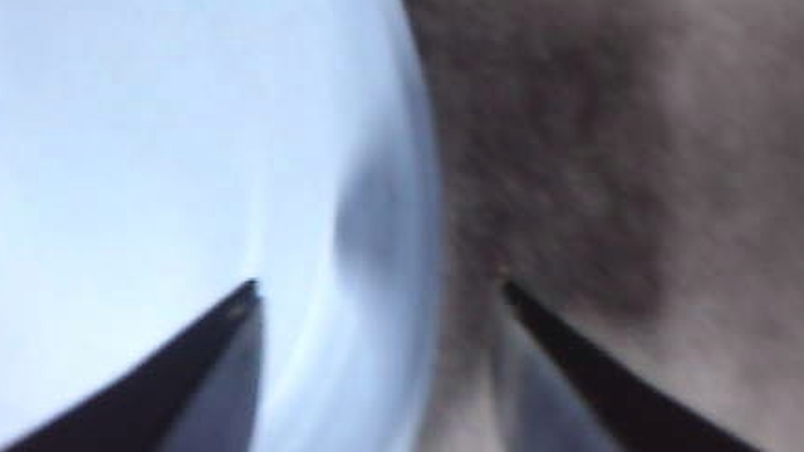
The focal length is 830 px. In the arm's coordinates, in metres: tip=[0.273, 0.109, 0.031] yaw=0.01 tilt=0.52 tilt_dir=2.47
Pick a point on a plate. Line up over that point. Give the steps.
Plate: at (98, 70)
Spot straight below the gripper: (426, 310)
Offset right in the picture: about -0.057 m
Offset up in the picture: about 0.040 m
Picture right, in the arm's axes = (cos(yaw), sin(yaw)) = (cos(0.01), sin(0.01)) = (1.000, 0.010)
Picture up, in the arm's axes = (-sin(yaw), cos(yaw)) = (-0.010, 1.000)
Move = offset right * picture right + offset up * picture up = -0.057 * (1.000, 0.010) + 0.040 * (-0.010, 1.000) = (-0.057, 0.039) m
Target = tip + move = (0.273, 0.109) + (-0.057, 0.039) = (0.216, 0.148) m
Distance to move = sqrt((-0.057)^2 + 0.039^2) = 0.069 m
Lined up already (within 0.02 m)? 0.069 >= 0.02, so no
